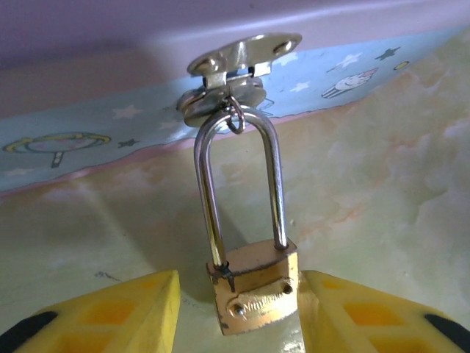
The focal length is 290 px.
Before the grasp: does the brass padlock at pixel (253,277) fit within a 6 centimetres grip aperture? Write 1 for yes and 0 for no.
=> 1
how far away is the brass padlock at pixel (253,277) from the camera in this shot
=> Its depth is about 3.5 inches.
